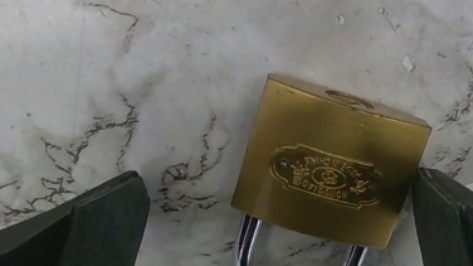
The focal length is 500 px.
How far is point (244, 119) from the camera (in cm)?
14.8
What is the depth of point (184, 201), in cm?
15.4
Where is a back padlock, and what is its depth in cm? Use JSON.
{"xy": [332, 156], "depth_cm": 13.4}
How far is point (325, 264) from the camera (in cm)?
16.1
